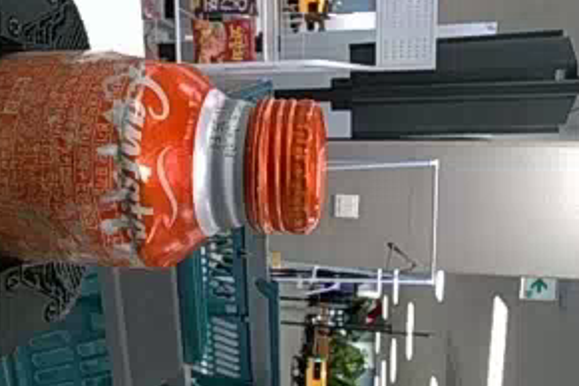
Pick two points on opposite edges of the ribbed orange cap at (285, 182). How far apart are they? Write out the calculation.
True size ≈ 3.9 cm
Edges: (285, 100), (285, 231)
Apparent size = 231 − 100 = 131 px
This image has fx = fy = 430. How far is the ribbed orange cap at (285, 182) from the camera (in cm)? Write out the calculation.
Distance from the camera = focal length × true size / apparent size = 430 × 3.9 / 131 = 12.8 cm
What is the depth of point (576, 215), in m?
2.074
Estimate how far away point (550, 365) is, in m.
3.146
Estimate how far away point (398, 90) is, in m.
1.438
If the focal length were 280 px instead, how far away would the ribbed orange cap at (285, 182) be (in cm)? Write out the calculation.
Distance from the camera = focal length × true size / apparent size = 280 × 3.9 / 131 = 8.3 cm
